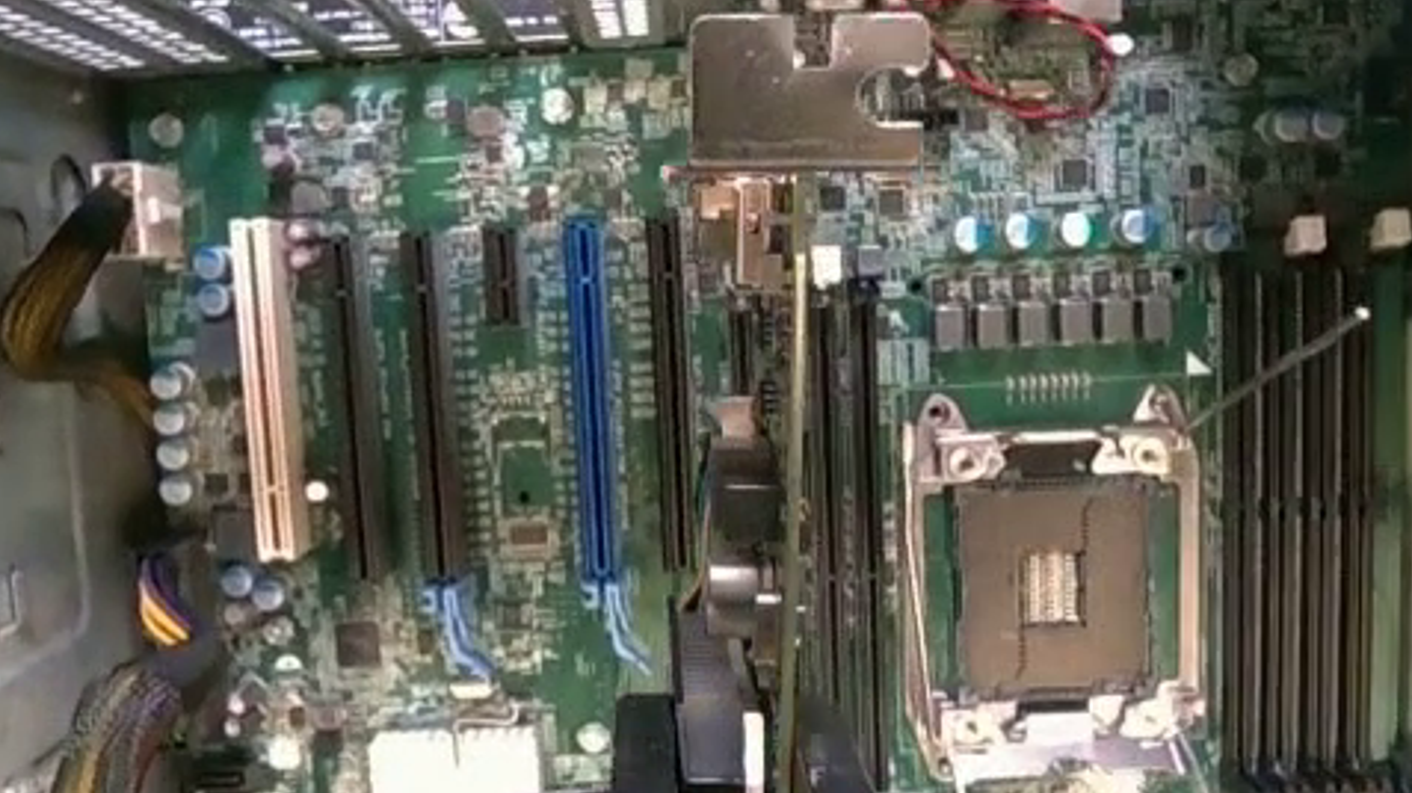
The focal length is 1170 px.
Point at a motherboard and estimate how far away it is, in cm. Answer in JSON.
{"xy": [472, 344], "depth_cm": 29.9}
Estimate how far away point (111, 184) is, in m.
0.259
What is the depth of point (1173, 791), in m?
0.304
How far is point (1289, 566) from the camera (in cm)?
29.7
